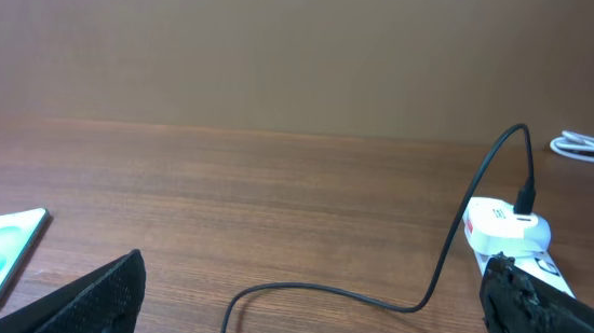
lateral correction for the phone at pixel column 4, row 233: Left.
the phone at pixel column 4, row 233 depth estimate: 37.4 cm.
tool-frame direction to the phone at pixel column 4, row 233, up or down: Down.
